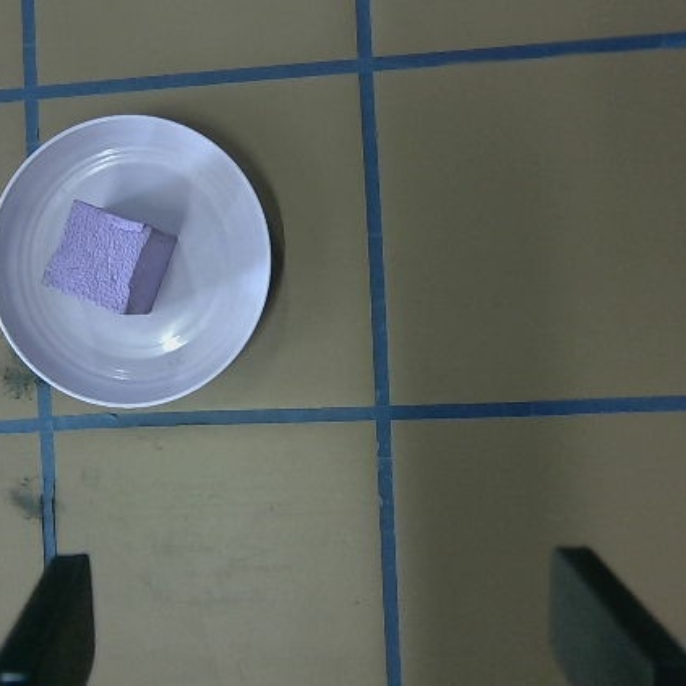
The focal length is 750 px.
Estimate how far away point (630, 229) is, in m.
0.49
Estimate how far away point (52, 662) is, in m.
0.12
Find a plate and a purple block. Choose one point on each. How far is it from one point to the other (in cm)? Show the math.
Plate: at (146, 167), depth ≈ 52.6 cm
Purple block: at (111, 260), depth ≈ 47.4 cm
Difference in the image plane ≈ 6.9 cm
Depth difference = 52.6 − 47.4 = 5.2 cm
Total distance = √(difference in the image plane² + depth difference²) = √(6.9² + 5.2²) = 8.6 cm
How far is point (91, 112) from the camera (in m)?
0.54
